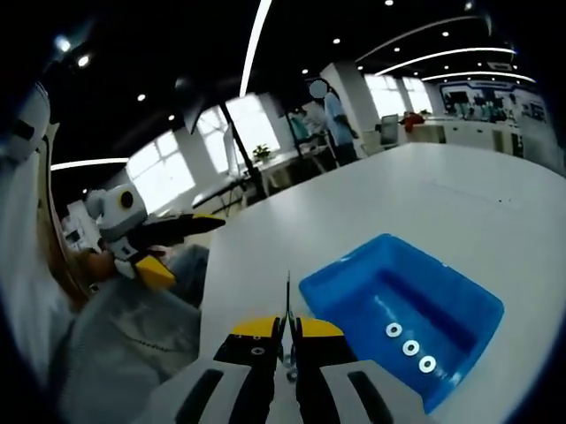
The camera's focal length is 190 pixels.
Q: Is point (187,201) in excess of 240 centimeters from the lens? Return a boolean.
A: True
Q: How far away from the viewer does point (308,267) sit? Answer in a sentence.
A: Looking through the camera, point (308,267) is about 28.6 centimeters away.
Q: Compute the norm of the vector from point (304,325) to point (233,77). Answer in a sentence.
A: The vector from point (304,325) to point (233,77) has a length of 402.1 centimeters.
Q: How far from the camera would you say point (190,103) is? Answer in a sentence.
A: Measured from the camera, point (190,103) is 70.4 centimeters away.
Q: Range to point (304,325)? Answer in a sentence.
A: Along the camera's viewing axis, point (304,325) is 8.9 centimeters out.
